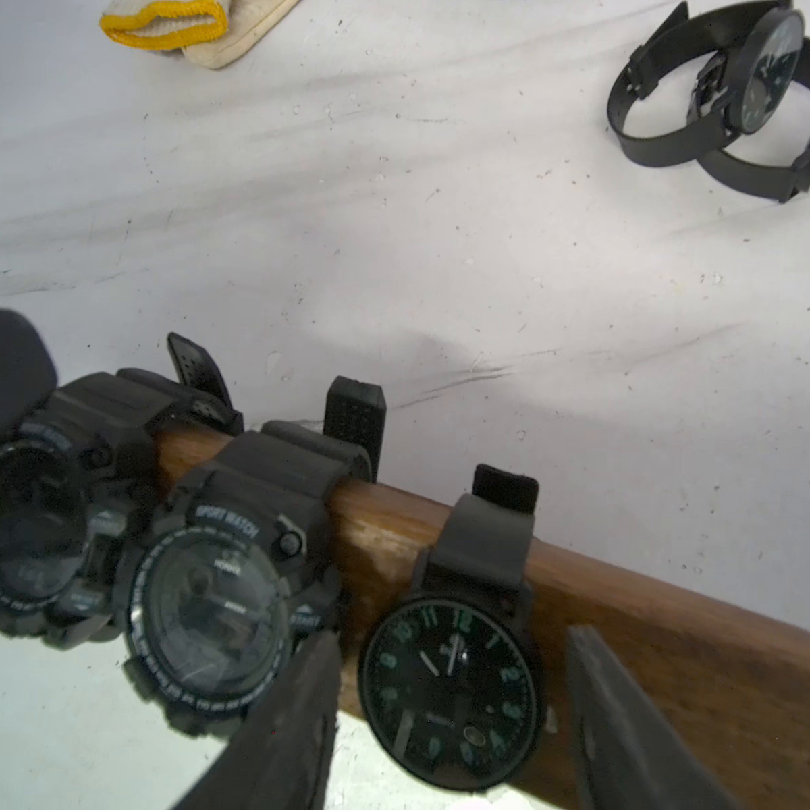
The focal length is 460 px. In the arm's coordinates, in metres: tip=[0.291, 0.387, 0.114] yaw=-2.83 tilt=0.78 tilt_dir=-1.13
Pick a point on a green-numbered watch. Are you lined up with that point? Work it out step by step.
Green-numbered watch: at (453, 686)
Spot straight below the gripper: (449, 654)
Error right in the image ≈ 0.000 m
Error up in the image ≈ -0.005 m
Image right, in the arm's axes = (cos(yaw), sin(yaw)) = (cos(-2.83), sin(-2.83)) = (-0.952, -0.307)
Image up, in the arm's axes = (-sin(yaw), cos(yaw)) = (0.307, -0.952)
Move = error right × image right + error up × image up = 0.000 × (-0.952, -0.307) + (-0.005) × (0.307, -0.952) = (-0.002, 0.005) m
Target = tip + move = (0.291, 0.387) + (-0.002, 0.005) = (0.289, 0.392) m
Length of the move = √((-0.002)² + 0.005²) = 0.005 m
Lined up (within 0.02 m)? 0.005 < 0.02, so yes
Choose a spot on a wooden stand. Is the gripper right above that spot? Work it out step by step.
Wooden stand: at (683, 653)
Spot straight below the gripper: (449, 654)
Error right in the image ≈ 0.048 m
Error up in the image ≈ 0.001 m
Image right, in the arm's axes = (cos(yaw), sin(yaw)) = (cos(-2.83), sin(-2.83)) = (-0.952, -0.307)
Image up, in the arm's axes = (-sin(yaw), cos(yaw)) = (0.307, -0.952)
Move = error right × image right + error up × image up = 0.048 × (-0.952, -0.307) + 0.001 × (0.307, -0.952) = (-0.045, -0.016) m
Target = tip + move = (0.291, 0.387) + (-0.045, -0.016) = (0.246, 0.371) m
Length of the move = √((-0.045)² + (-0.016)²) = 0.048 m
Lined up (within 0.02 m)? 0.048 ≥ 0.02, so no
